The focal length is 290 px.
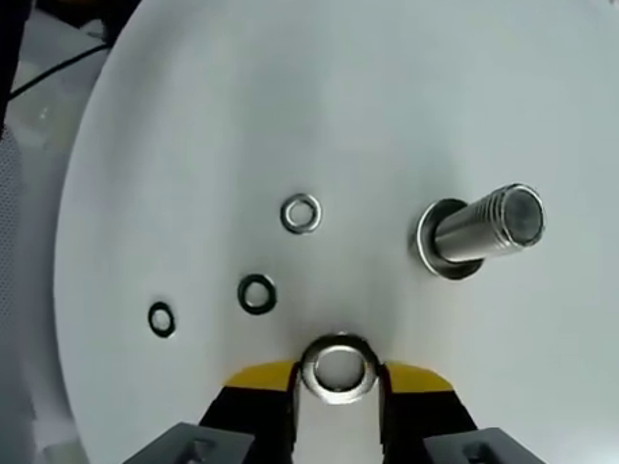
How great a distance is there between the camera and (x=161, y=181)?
0.144 meters

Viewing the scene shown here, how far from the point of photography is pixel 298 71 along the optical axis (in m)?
0.147

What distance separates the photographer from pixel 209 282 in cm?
13.3

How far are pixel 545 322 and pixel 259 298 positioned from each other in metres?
0.154

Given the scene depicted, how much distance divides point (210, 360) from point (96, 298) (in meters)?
0.086

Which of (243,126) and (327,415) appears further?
(243,126)

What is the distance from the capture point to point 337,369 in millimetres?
120

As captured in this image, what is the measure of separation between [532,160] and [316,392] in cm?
17.2

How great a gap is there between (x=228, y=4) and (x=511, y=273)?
0.264 metres

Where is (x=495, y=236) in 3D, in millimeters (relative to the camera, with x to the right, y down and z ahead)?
(51, 1, 68)

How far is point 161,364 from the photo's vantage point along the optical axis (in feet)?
0.422

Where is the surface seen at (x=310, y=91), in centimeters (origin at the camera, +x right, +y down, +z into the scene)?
(0.0, -7.7, 14.3)

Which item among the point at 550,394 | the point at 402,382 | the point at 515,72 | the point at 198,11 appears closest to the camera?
the point at 402,382

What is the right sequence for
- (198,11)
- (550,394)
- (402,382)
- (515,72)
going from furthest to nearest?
(198,11) > (515,72) > (550,394) > (402,382)

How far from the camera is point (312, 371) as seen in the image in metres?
0.117

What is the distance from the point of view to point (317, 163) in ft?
0.448

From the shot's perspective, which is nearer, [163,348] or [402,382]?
[402,382]

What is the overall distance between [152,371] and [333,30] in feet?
0.754

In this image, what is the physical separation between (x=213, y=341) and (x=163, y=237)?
60 millimetres

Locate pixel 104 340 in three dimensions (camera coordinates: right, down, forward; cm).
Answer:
(-12.7, 6.4, 13.4)

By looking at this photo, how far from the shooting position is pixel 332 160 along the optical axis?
136 mm

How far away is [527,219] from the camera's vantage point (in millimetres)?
61
